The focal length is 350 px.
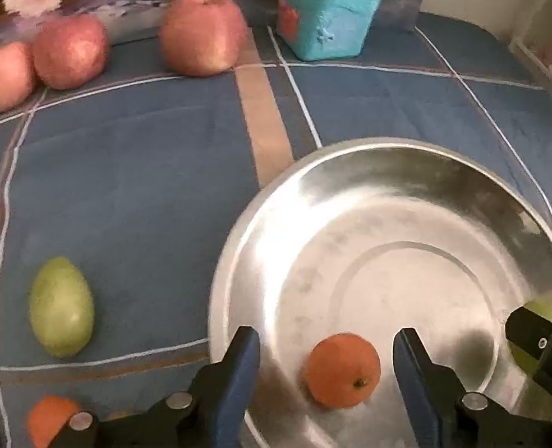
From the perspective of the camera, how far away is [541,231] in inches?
7.23

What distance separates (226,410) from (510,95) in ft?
1.41

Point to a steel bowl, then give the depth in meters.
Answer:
(429, 197), 0.215 meters

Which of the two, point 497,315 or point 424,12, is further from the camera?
point 424,12

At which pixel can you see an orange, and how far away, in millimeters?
[344,370], 136 millimeters

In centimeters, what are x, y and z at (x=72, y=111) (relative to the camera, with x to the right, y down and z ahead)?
(-17.2, -9.4, 24.0)

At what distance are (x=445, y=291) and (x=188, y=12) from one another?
0.892 feet

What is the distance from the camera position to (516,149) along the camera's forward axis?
0.871 ft

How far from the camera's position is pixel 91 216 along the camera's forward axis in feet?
0.64

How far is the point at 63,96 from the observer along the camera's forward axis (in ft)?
0.82

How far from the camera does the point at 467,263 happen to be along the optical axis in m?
0.20

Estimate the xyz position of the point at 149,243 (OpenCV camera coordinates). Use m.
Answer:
(-0.073, 0.011, 0.189)

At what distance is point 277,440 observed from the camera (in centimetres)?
12.6

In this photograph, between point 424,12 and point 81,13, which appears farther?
point 424,12

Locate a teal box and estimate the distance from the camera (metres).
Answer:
(329, 12), 0.249 metres

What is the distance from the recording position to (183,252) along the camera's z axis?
188 mm

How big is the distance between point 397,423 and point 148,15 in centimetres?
39.4

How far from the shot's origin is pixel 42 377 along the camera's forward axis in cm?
14.5

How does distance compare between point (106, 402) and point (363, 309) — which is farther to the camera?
point (363, 309)

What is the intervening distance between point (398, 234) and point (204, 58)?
197mm
